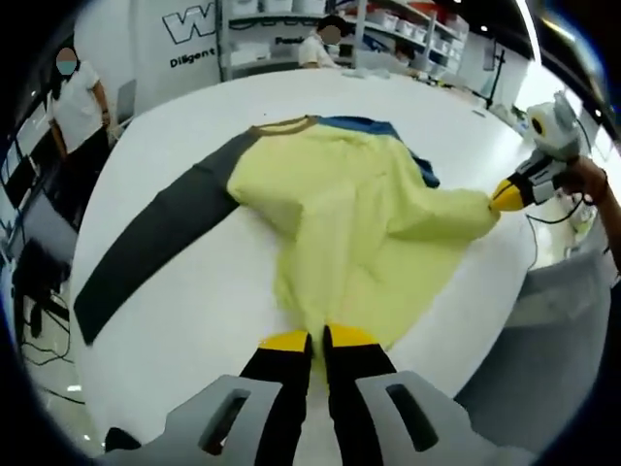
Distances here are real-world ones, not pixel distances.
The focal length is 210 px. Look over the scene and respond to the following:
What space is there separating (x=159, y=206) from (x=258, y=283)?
202 mm

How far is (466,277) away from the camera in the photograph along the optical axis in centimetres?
19.9

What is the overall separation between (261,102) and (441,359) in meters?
0.65

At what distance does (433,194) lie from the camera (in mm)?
210

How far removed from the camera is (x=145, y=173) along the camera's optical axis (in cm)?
29.3

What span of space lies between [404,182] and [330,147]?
14.3cm

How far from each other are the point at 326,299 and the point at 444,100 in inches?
47.65

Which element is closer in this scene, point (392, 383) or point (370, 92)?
point (392, 383)

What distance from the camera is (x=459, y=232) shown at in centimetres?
20.2

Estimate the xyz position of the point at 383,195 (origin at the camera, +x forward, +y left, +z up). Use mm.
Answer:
(238, -84, 45)

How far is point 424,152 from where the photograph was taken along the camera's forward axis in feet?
1.17

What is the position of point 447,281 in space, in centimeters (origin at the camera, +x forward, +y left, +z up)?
(19.6, -15.3, -5.6)

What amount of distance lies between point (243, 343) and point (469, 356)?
0.23 metres

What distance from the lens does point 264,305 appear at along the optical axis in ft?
0.58

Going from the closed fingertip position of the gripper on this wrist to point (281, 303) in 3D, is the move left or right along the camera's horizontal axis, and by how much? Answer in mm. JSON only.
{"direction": "left", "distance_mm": 27}

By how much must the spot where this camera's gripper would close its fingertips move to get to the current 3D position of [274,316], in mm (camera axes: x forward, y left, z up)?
(48, 34, -25)

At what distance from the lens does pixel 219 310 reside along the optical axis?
171mm

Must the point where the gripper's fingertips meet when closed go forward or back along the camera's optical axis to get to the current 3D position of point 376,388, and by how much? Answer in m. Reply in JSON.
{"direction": "back", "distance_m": 0.073}

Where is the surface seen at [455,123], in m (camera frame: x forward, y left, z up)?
(0.533, -0.506, 0.389)

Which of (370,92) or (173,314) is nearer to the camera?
(173,314)

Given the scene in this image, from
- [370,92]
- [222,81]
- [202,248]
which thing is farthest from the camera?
[222,81]

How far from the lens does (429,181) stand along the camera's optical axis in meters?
0.28

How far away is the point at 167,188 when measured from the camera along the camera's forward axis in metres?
0.26

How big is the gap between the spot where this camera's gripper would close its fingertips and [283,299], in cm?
6.3

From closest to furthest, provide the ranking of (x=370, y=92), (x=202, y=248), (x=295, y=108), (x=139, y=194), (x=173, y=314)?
(x=173, y=314), (x=202, y=248), (x=139, y=194), (x=295, y=108), (x=370, y=92)

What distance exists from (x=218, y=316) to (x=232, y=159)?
0.23 metres

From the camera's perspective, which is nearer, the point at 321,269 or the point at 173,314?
the point at 321,269
